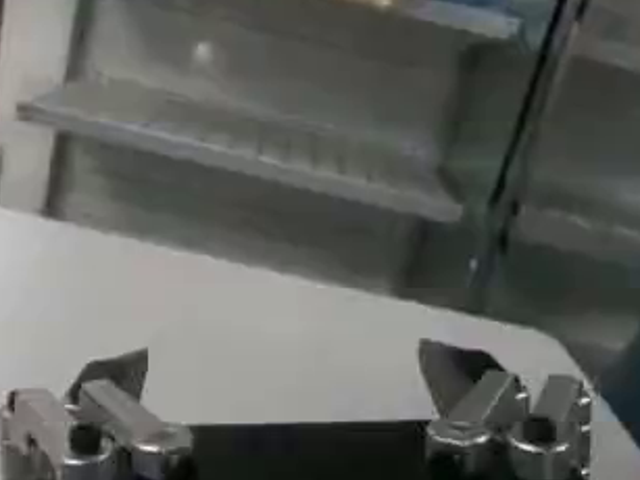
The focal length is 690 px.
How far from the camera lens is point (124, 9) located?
158.0cm

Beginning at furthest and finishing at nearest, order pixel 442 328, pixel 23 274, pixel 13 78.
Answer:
1. pixel 13 78
2. pixel 442 328
3. pixel 23 274

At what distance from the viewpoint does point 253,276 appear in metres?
0.655

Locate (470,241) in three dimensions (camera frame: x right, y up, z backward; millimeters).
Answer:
(283, -1, -1342)

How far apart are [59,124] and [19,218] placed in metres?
0.738

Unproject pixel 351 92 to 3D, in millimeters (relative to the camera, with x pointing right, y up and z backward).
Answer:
(71, 349, -1639)

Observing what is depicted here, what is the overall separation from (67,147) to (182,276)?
119.3 cm

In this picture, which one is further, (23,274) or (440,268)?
(440,268)

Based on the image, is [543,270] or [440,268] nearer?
[543,270]

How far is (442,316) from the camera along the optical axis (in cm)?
67.7

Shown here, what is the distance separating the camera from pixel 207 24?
1.587m

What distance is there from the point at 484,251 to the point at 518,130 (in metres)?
0.223

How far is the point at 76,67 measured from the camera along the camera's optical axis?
1.612 metres

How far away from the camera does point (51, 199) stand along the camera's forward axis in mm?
1700

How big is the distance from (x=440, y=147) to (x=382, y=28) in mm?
313

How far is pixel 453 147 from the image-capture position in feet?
5.352

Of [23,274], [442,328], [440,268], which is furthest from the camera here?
[440,268]

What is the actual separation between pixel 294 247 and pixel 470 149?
0.492 meters

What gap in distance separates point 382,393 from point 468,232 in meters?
0.889

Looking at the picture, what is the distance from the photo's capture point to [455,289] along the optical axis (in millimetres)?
1380

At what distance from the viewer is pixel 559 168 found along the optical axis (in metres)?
1.303

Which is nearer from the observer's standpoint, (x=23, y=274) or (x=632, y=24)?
(x=23, y=274)

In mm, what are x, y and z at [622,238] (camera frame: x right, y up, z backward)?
(572, 3, -1351)
